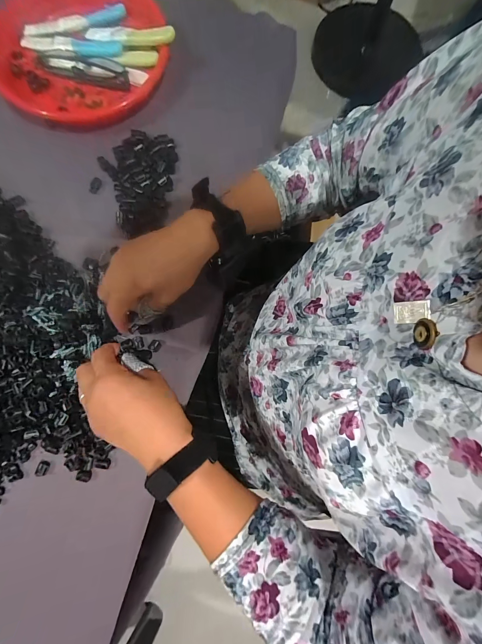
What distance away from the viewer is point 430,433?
139mm

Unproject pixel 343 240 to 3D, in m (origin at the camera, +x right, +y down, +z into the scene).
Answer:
(0.088, -0.068, 0.224)

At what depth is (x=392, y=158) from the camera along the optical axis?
9.33 inches

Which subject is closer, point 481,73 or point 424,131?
point 481,73

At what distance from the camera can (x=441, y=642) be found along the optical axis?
4.95 inches

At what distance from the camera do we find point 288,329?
28.6 centimetres

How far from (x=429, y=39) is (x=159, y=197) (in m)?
1.67

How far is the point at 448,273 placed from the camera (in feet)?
0.55

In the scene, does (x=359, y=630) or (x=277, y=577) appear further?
(x=277, y=577)

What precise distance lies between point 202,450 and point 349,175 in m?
0.42

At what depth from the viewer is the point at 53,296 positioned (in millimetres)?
316

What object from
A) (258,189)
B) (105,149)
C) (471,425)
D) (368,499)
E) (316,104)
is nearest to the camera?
(471,425)

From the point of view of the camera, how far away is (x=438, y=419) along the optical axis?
14.3 cm

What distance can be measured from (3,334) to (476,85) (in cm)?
49.5

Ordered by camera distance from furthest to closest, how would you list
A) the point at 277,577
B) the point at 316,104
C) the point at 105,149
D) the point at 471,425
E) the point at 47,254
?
the point at 316,104
the point at 105,149
the point at 47,254
the point at 277,577
the point at 471,425

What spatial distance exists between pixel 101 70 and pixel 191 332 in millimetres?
409

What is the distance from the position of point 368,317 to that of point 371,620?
0.20 metres

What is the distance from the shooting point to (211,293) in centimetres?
33.3

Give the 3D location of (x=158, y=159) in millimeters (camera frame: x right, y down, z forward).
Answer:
(-119, -231, 382)

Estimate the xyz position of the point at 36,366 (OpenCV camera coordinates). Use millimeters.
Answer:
(-245, 55, 308)

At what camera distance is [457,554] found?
12.7 centimetres

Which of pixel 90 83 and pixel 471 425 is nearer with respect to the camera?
pixel 471 425

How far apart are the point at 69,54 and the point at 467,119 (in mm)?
526
